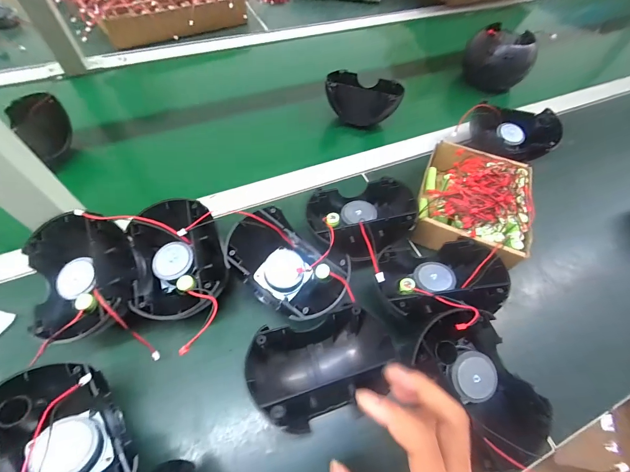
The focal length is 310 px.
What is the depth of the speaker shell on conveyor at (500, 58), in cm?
64.8
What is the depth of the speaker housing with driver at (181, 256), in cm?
33.6
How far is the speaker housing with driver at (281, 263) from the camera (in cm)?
33.9
